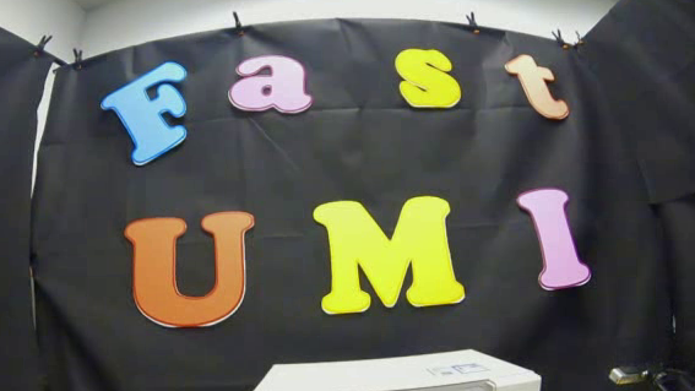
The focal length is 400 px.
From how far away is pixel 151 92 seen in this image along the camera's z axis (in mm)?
1038

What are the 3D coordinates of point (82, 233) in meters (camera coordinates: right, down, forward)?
(-0.647, 0.077, 0.809)

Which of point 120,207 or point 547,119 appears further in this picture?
point 547,119

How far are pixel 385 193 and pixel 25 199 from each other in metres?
0.916

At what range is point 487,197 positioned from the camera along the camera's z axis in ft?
3.108

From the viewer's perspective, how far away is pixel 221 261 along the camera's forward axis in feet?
2.753

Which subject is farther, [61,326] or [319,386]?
[61,326]

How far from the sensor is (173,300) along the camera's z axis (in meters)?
0.781

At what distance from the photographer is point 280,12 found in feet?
4.149

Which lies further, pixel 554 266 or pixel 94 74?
pixel 94 74

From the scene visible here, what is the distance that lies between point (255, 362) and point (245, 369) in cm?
2.9

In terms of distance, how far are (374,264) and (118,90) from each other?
0.934m

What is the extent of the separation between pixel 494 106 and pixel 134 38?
1202 mm

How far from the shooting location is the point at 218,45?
1.132 metres

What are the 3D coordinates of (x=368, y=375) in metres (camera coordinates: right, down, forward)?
(0.043, 0.295, 0.526)

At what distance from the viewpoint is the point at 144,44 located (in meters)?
1.117

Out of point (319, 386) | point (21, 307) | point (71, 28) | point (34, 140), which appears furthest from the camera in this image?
point (71, 28)

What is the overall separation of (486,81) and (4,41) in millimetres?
1424

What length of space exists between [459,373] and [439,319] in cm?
33.7

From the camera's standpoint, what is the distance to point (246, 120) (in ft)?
3.313

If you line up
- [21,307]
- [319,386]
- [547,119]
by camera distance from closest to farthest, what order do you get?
[319,386], [21,307], [547,119]

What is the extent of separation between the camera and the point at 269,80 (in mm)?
1084

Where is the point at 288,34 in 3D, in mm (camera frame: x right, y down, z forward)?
(-143, -590, 1158)
